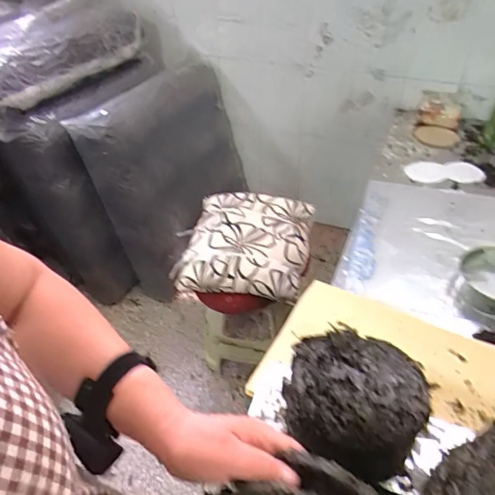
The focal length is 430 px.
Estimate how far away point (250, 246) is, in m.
1.244
